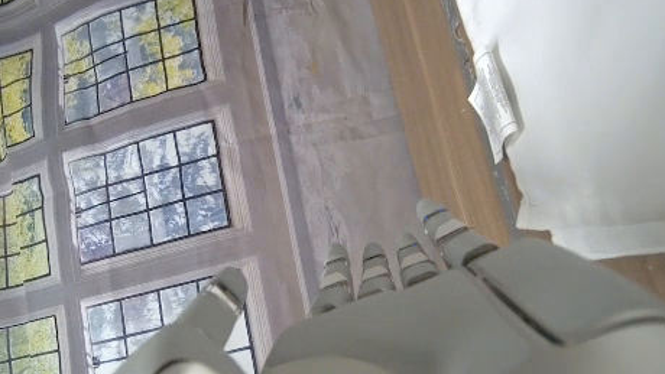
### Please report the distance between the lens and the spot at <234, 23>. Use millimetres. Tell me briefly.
Estimated at 570mm.

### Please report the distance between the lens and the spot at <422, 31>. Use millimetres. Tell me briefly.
Estimated at 339mm.

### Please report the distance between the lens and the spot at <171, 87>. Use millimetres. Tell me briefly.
Estimated at 558mm.

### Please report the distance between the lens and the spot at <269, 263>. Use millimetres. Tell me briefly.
Estimated at 491mm.

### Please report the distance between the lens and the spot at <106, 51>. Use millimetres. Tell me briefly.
Estimated at 591mm.

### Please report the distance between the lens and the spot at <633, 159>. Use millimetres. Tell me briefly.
Estimated at 117mm.

